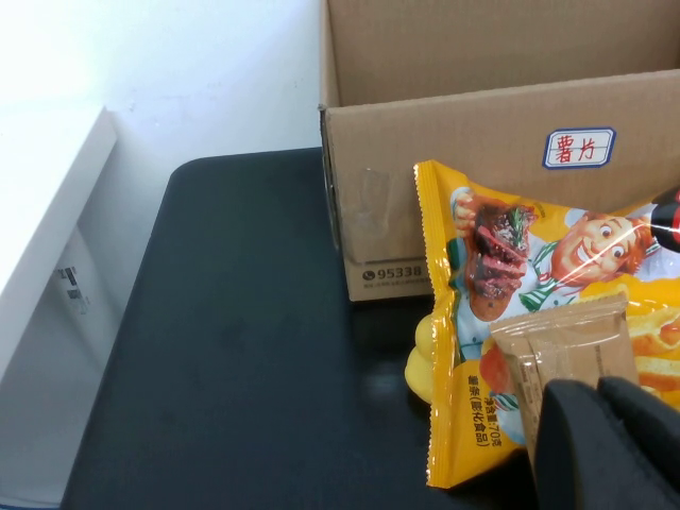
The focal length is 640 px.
### Which has more distance from the camera: the surface at (454, 322) or the surface at (226, 16)?
Options: the surface at (226, 16) | the surface at (454, 322)
the surface at (226, 16)

### Along the viewing direction, how far away is the surface at (30, 449)?
Options: 73 centimetres | 157 centimetres
73 centimetres

### does the camera sit more than 70 centimetres from the surface at (258, 489)
Options: No | Yes
No

### What's the range from the camera to the surface at (471, 261)?
Options: 33 centimetres | 13 centimetres | 53 centimetres | 21 centimetres
33 centimetres

### distance camera the surface at (272, 378)
Options: 69 centimetres | 24 centimetres | 40 centimetres
40 centimetres

